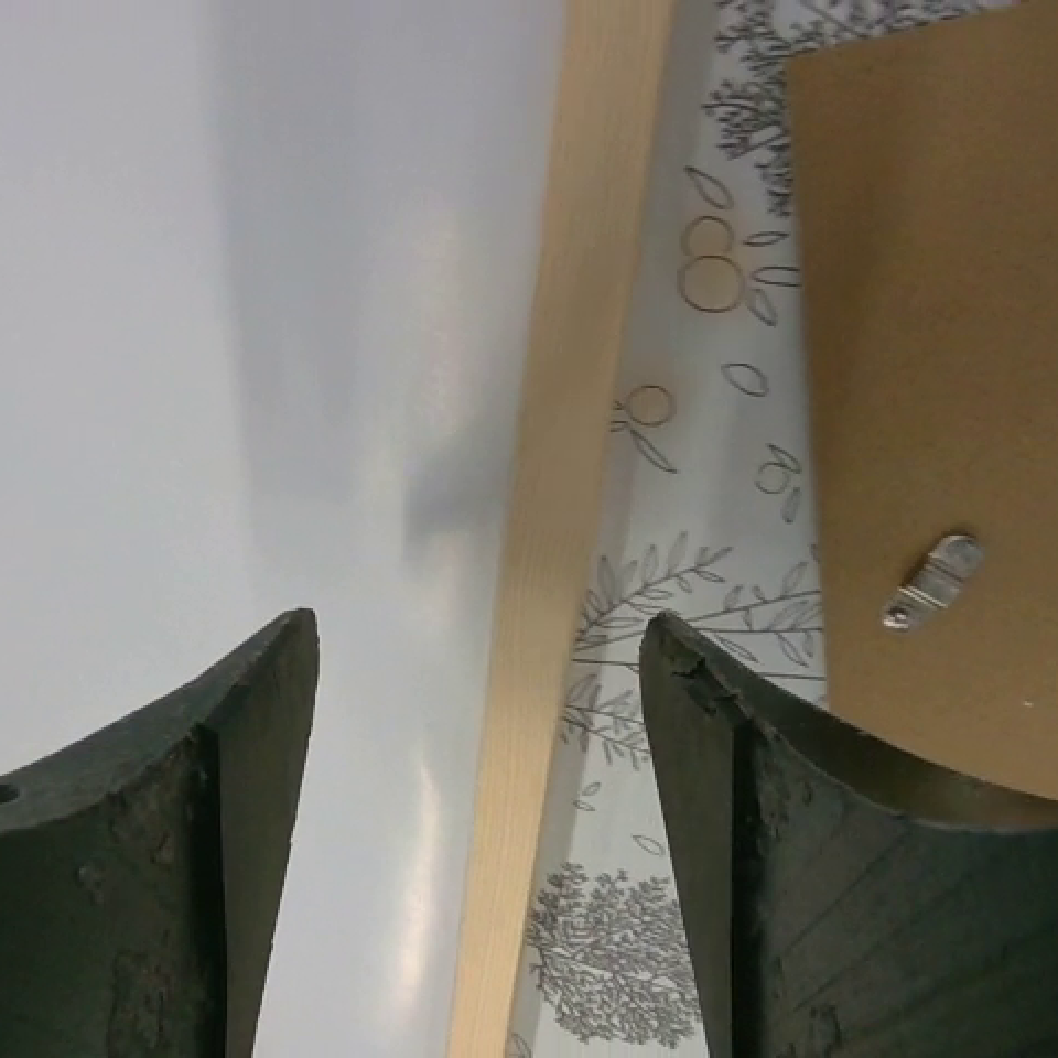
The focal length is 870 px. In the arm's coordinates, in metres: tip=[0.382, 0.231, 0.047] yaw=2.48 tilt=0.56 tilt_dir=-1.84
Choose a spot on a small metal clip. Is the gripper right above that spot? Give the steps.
Small metal clip: pixel (933, 580)
Going straight down, the gripper lands at: (513, 560)
Gap right in the image ≈ 0.080 m
Gap up in the image ≈ 0.004 m
Image right, in the arm's axes = (cos(yaw), sin(yaw)) = (cos(2.48), sin(2.48)) = (-0.789, 0.614)
Image up, in the arm's axes = (-sin(yaw), cos(yaw)) = (-0.614, -0.789)
Move = gap right · image right + gap up · image up = 0.080 · (-0.789, 0.614) + 0.004 · (-0.614, -0.789) = (-0.066, 0.046) m
New position = tip + move = (0.382, 0.231) + (-0.066, 0.046) = (0.316, 0.277) m
Distance to move = √((-0.066)² + 0.046²) = 0.080 m
Lined up (within 0.02 m)? 0.080 ≥ 0.02, so no
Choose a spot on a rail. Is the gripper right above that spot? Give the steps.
Rail: pixel (558, 441)
Going straight down, the gripper lands at: (513, 560)
Gap right in the image ≈ 0.009 m
Gap up in the image ≈ 0.026 m
Image right, in the arm's axes = (cos(yaw), sin(yaw)) = (cos(2.48), sin(2.48)) = (-0.789, 0.614)
Image up, in the arm's axes = (-sin(yaw), cos(yaw)) = (-0.614, -0.789)
Move = gap right · image right + gap up · image up = 0.009 · (-0.789, 0.614) + 0.026 · (-0.614, -0.789) = (-0.023, -0.015) m
New position = tip + move = (0.382, 0.231) + (-0.023, -0.015) = (0.359, 0.216) m
Distance to move = √((-0.023)² + (-0.015)²) = 0.027 m
Lined up (within 0.02 m)? 0.027 ≥ 0.02, so no
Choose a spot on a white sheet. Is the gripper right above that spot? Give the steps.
White sheet: pixel (117, 331)
Going straight down, the gripper lands at: (513, 560)
Gap right in the image ≈ -0.084 m
Gap up in the image ≈ 0.045 m
Image right, in the arm's axes = (cos(yaw), sin(yaw)) = (cos(2.48), sin(2.48)) = (-0.789, 0.614)
Image up, in the arm's axes = (-sin(yaw), cos(yaw)) = (-0.614, -0.789)
Move = gap right · image right + gap up · image up = -0.084 · (-0.789, 0.614) + 0.045 · (-0.614, -0.789) = (0.039, -0.087) m
New position = tip + move = (0.382, 0.231) + (0.039, -0.087) = (0.421, 0.144) m
Distance to move = √(0.039² + (-0.087)²) = 0.095 m
Lined up (within 0.02 m)? 0.095 ≥ 0.02, so no
